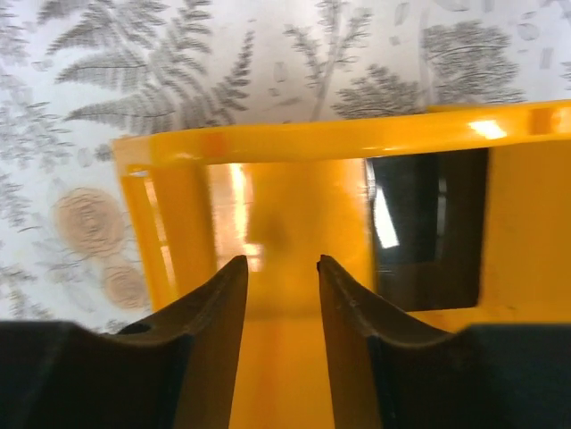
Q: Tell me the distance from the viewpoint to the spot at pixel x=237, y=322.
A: 11.7 centimeters.
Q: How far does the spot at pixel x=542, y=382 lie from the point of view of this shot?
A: 3.1 centimeters.
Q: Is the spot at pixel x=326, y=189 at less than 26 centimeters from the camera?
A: Yes.
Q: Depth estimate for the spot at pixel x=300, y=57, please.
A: 16.2 centimeters.
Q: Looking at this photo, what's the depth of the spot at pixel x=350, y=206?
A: 18.1 centimeters.
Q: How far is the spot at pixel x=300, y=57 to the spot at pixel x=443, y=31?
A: 6.5 centimeters.
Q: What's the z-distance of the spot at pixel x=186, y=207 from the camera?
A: 16.2 centimeters.
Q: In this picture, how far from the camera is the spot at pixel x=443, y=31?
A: 15.6 centimeters.
